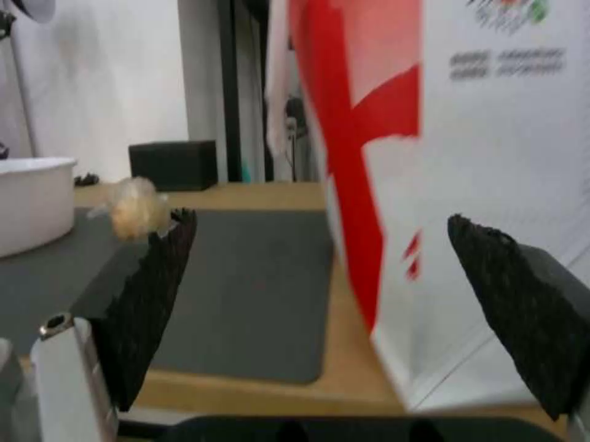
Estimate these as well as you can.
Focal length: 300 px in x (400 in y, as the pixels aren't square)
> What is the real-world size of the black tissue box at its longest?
approximately 9.0 in
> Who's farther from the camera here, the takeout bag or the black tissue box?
the black tissue box
